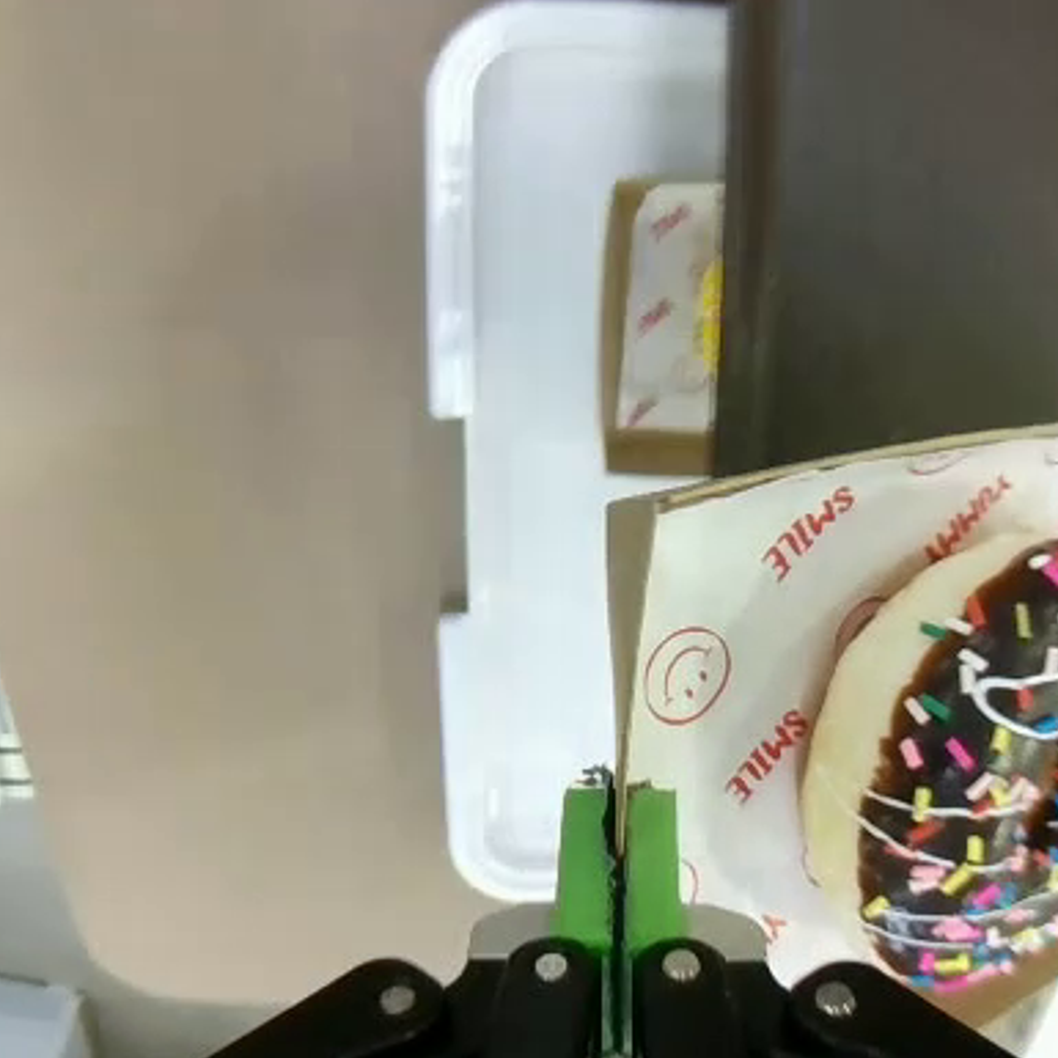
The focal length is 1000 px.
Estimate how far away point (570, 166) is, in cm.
41.3
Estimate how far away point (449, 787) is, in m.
0.520
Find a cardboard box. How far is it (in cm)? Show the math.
Pixel: (655, 408)
Endpoints: (652, 474), (664, 183)
Size in the image = √((664 - 652)² + (474 - 183)²) = 291 px
True size ≈ 13.6 cm
Distance from the camera = focal length · true size / size in the image = 1000 · 13.6 / 291 = 46.7 cm
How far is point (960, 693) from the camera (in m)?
0.161
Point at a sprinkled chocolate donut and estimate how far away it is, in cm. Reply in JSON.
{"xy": [996, 724], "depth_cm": 16.4}
